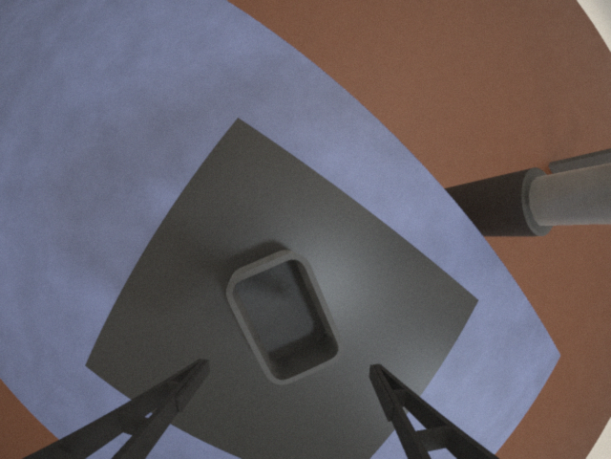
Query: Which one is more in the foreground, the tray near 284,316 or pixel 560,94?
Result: tray near 284,316
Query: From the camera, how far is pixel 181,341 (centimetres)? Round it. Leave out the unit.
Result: 23
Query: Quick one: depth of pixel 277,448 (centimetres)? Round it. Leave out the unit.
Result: 24
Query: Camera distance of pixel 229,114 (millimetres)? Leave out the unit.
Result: 244
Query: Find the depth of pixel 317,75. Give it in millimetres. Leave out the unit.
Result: 260
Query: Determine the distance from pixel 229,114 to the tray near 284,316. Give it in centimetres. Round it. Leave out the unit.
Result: 19
